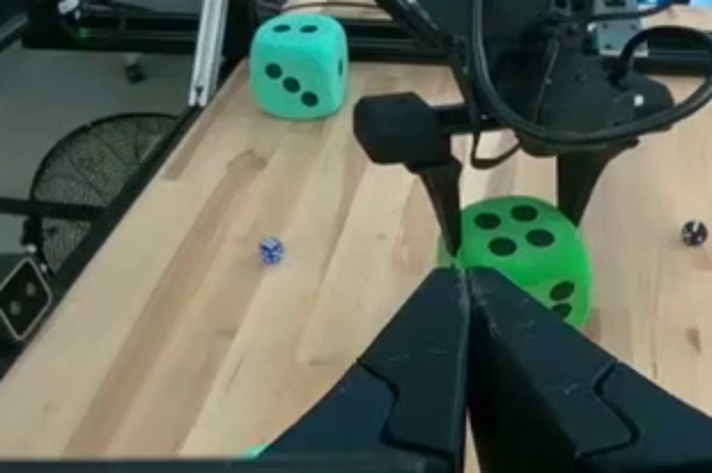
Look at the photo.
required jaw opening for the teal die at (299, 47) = 3.5 inches.
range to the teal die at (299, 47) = 27.4 inches.
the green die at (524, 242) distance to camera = 17.8 inches.
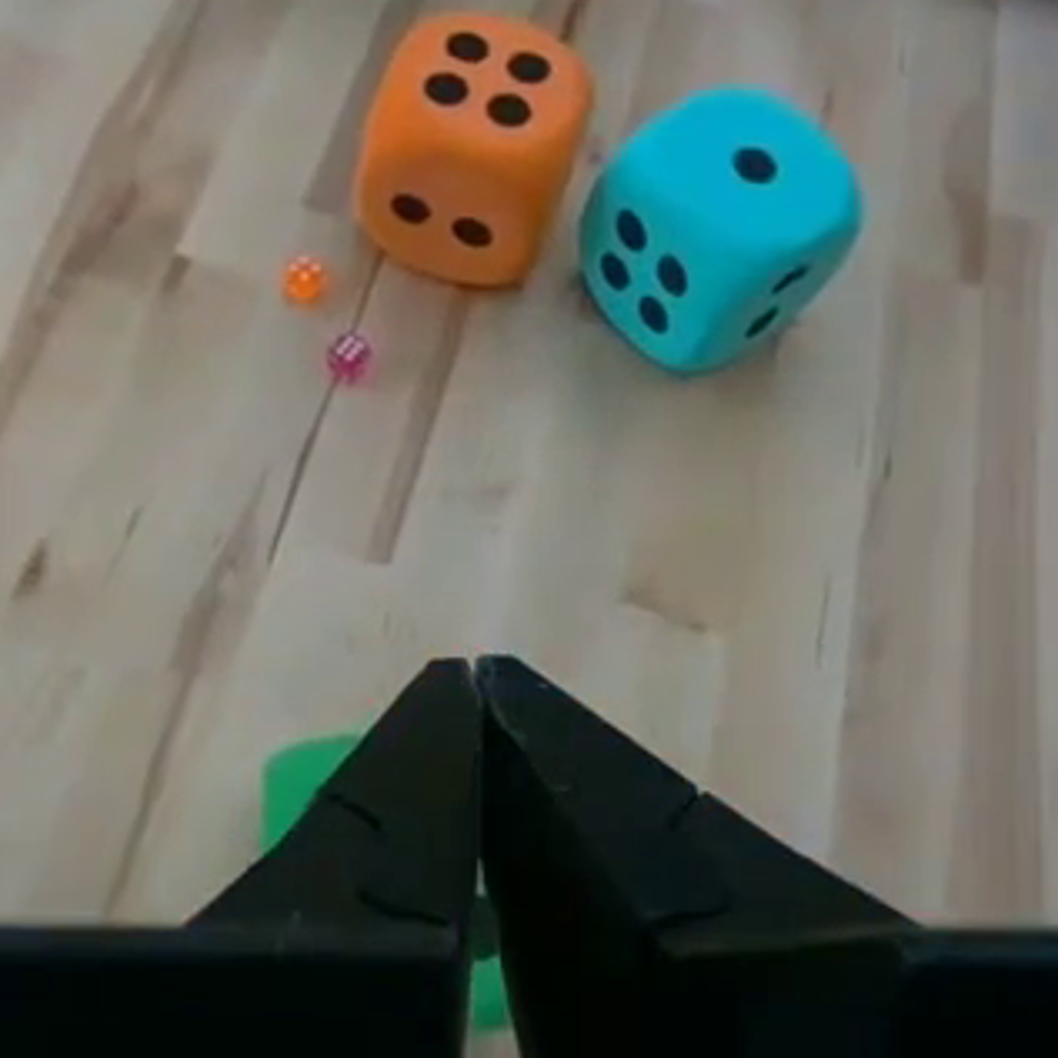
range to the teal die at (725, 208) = 15.8 inches.
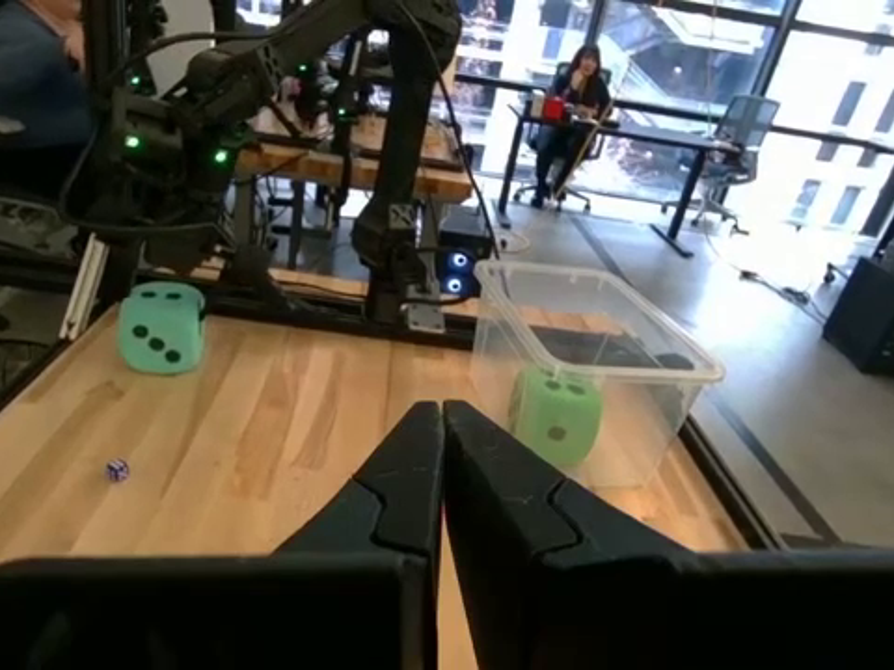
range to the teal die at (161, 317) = 26.0 inches.
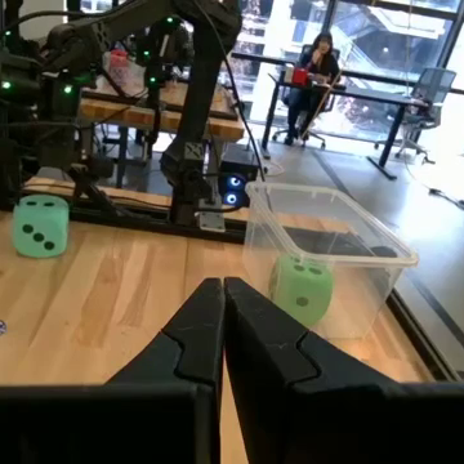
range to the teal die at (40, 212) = 26.4 inches.
